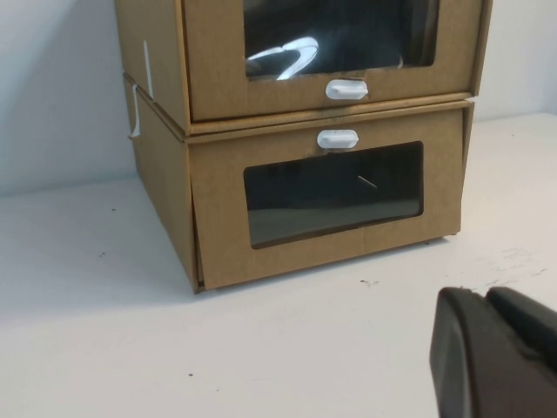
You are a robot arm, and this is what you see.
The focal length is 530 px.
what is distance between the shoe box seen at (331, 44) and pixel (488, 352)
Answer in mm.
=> 376
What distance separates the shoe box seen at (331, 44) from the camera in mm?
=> 427
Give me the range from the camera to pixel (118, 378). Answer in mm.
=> 368
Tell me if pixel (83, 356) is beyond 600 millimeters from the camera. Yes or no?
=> no
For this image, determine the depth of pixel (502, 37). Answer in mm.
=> 893
